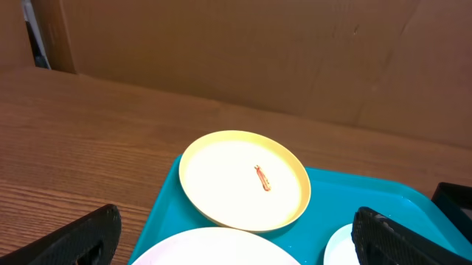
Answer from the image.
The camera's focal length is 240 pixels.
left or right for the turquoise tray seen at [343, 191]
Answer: right
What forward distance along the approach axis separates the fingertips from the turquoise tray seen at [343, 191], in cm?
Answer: 23.0 centimetres
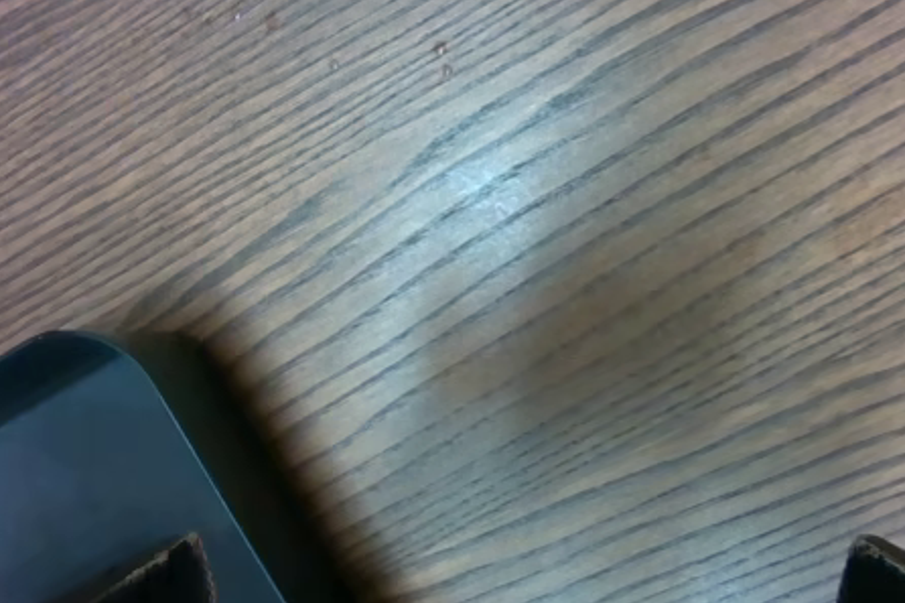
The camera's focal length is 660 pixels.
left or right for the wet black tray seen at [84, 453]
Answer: left
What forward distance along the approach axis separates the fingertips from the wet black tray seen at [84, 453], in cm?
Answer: 10.7 centimetres
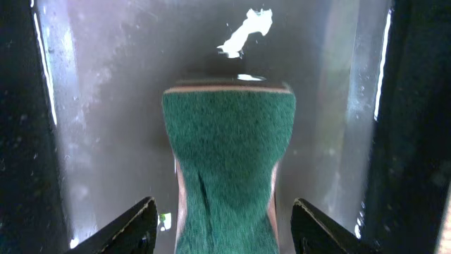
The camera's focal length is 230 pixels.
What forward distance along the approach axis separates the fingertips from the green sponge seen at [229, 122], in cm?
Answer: 1.2 centimetres
